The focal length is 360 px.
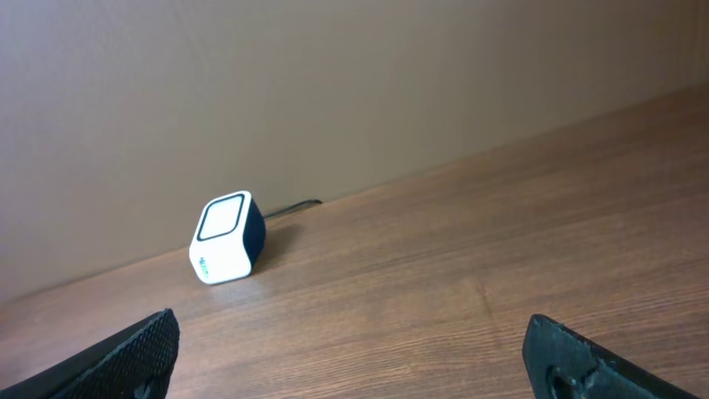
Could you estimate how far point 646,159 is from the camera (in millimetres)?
422

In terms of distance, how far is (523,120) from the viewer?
1.886 feet

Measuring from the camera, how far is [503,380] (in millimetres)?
255

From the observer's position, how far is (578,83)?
0.55 meters

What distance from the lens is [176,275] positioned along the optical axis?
595 millimetres

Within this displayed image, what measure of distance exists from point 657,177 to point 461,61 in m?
0.29

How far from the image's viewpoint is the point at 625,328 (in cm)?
25.7

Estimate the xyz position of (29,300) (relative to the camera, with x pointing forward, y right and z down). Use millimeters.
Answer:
(733, -662, 211)

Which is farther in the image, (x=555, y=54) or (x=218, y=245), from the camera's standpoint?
(x=555, y=54)

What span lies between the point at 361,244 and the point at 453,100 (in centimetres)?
27.2

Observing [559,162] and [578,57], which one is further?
[578,57]

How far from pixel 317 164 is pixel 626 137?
0.45m

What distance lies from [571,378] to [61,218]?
0.84m

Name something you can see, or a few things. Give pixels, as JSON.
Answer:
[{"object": "dark cable", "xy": [295, 206]}]

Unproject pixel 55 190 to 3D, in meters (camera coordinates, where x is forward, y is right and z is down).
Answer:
(0.643, -0.534, -0.015)

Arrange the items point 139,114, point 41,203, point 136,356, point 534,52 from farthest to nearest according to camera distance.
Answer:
point 41,203 → point 139,114 → point 534,52 → point 136,356

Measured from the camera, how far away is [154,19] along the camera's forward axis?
0.52 meters

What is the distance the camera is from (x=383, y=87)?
1.819 feet
